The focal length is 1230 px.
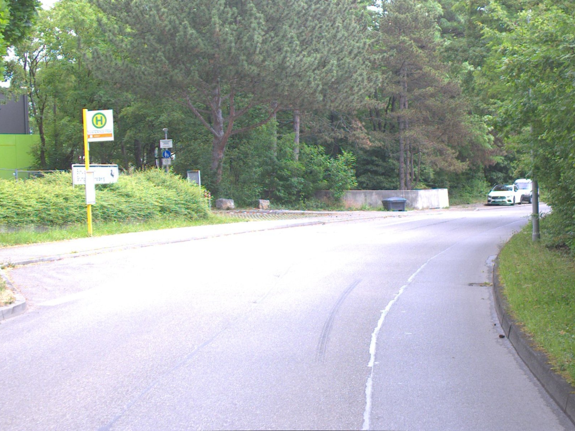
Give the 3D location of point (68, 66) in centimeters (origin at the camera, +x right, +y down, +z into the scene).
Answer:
(-1318, -893, 7425)

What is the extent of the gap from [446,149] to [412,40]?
21.8ft

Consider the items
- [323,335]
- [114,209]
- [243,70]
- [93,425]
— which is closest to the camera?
[93,425]

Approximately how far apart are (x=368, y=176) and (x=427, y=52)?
31.6 ft

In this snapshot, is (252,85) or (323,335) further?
(252,85)

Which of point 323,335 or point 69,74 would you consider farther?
point 69,74

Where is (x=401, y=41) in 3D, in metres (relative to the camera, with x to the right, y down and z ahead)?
(6.45, -9.85, 69.85)

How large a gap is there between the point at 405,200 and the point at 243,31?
571 inches

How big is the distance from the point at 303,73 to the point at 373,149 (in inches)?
556

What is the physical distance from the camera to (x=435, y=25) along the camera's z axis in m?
70.6

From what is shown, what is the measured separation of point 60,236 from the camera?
30.7m

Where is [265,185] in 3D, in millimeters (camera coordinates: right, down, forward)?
(-1056, -1425, 59796)

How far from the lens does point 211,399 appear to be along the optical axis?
896 cm

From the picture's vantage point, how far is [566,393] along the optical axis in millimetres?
8737

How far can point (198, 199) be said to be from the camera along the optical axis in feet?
142

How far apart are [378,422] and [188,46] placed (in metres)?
46.1

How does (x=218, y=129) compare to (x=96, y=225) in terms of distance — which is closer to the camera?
(x=96, y=225)

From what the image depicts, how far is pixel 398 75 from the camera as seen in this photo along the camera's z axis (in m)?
65.0

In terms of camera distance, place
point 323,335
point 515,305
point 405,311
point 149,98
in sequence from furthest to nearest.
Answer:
point 149,98
point 405,311
point 515,305
point 323,335

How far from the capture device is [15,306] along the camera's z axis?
1438 centimetres

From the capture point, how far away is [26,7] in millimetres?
13937

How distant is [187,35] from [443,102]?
18.3 m

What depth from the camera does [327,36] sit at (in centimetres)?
5797
